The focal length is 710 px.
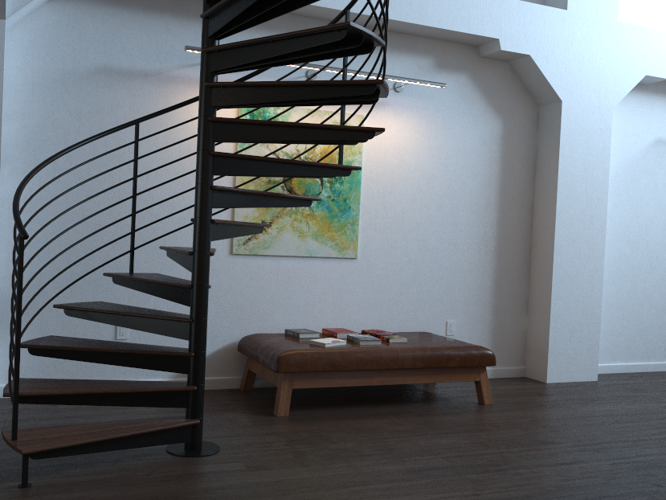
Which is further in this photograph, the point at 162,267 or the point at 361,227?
the point at 361,227

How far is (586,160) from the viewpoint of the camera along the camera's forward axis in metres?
6.61

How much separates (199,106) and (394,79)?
2304mm

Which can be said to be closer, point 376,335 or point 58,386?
point 58,386

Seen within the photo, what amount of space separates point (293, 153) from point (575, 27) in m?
2.89

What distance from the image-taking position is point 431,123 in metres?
6.27

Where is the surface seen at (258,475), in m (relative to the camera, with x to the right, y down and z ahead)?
(-0.38, 1.15, 3.61)

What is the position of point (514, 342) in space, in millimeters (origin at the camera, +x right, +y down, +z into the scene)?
(1697, 869, 6731)

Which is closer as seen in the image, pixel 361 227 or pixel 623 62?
pixel 361 227

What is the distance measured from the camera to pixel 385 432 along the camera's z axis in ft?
14.9

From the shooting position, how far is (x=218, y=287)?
18.1ft

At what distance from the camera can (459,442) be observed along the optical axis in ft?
14.5

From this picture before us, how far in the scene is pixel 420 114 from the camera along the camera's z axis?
20.4 ft

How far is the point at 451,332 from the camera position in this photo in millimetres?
6427

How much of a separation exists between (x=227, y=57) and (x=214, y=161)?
57cm

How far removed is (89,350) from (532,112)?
4.65 m

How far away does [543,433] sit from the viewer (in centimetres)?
475

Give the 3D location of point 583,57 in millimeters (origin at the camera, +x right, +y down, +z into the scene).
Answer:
(2269, -1744, 6559)

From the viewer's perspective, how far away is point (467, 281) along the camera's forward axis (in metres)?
6.48

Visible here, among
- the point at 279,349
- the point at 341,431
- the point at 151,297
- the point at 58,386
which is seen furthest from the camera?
the point at 151,297

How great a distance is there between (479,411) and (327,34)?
308 centimetres

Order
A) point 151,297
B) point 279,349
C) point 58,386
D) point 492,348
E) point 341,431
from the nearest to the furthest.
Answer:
point 58,386
point 341,431
point 279,349
point 151,297
point 492,348

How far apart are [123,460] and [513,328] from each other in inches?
162
